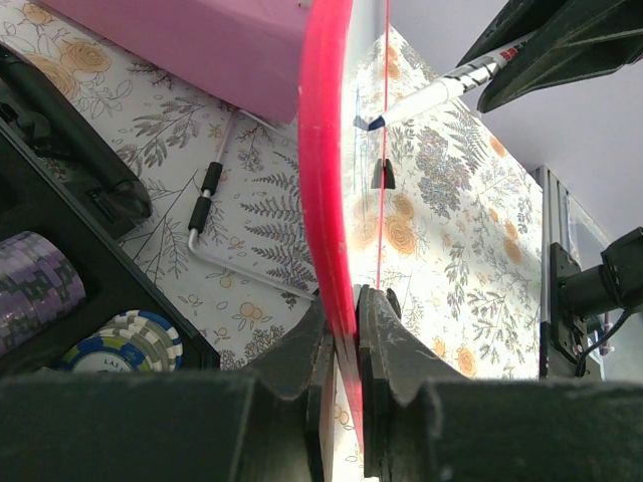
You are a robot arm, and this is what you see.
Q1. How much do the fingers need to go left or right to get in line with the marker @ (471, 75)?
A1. 1.8 in to the right to line up with the marker @ (471, 75).

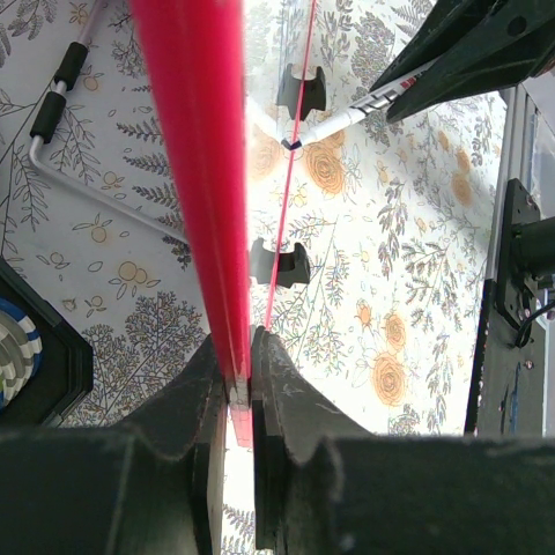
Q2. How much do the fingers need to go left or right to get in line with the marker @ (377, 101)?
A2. 2.7 in to the right to line up with the marker @ (377, 101).

